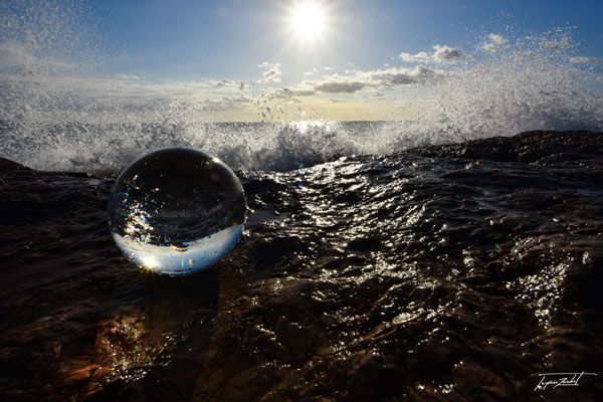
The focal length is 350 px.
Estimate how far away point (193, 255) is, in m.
0.20
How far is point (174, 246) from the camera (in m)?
0.20
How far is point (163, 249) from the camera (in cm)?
19.9
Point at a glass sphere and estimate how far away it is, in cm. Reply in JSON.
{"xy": [176, 211], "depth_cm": 19.6}
